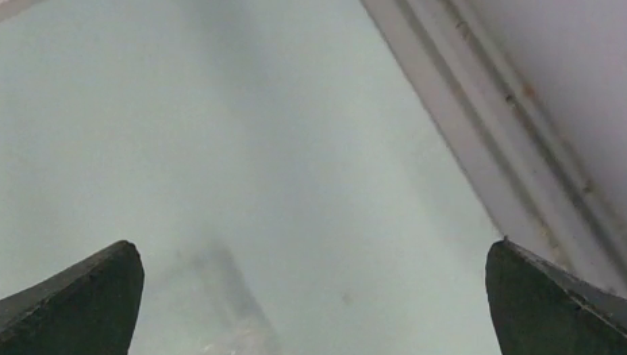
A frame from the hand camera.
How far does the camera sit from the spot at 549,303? About 106mm from the camera.
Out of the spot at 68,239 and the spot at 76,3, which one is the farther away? The spot at 76,3.
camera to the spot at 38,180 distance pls It's roughly 426mm from the lens.
